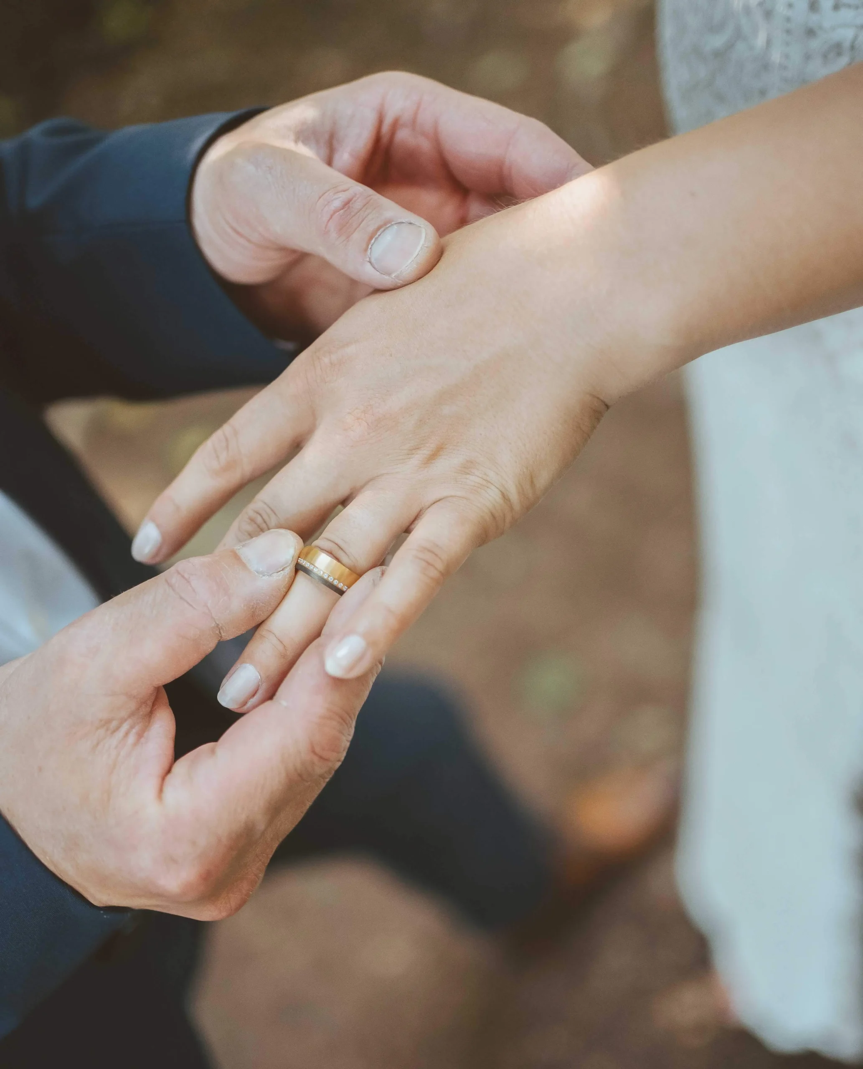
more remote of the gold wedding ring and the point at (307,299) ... the point at (307,299)
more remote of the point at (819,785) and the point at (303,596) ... the point at (819,785)
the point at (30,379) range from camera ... 45.9 centimeters
